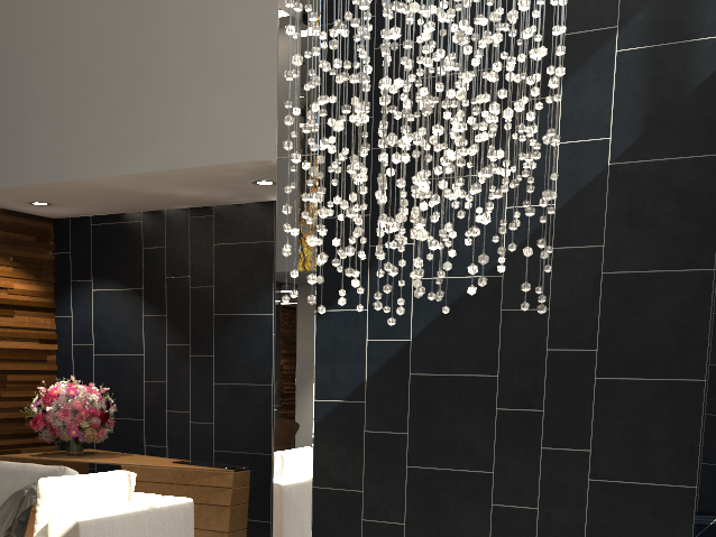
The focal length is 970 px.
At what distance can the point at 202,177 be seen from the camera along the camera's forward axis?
710 centimetres

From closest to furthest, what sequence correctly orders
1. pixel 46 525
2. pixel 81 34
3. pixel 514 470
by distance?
pixel 46 525 < pixel 514 470 < pixel 81 34

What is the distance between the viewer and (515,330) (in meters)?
5.61

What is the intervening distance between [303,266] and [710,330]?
246 centimetres

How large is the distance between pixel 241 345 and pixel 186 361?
0.58 metres

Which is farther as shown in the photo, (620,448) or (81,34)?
(81,34)

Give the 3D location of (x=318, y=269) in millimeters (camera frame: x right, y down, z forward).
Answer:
(-249, 13, 6241)

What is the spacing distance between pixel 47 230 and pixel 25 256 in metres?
0.38

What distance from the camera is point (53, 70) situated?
24.3 feet

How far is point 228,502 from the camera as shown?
6.96 meters

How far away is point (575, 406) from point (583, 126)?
1.48m

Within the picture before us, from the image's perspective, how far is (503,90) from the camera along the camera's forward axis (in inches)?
192

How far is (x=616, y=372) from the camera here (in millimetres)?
5326

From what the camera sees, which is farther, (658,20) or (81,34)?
(81,34)

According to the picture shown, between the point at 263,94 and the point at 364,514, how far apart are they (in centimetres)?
270

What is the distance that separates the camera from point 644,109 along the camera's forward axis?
5.44 metres

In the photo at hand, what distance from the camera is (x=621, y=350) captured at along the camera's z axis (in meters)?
5.33

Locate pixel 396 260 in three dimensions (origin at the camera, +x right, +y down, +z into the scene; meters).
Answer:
(0.23, -0.04, 6.00)

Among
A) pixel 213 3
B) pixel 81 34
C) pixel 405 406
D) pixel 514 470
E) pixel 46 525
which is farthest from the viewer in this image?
pixel 81 34

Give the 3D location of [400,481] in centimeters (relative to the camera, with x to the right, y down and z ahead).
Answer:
(27, 127, 583)

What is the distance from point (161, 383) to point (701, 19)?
5004 millimetres

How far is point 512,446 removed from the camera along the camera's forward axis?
5539 mm

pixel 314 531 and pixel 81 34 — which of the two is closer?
pixel 314 531
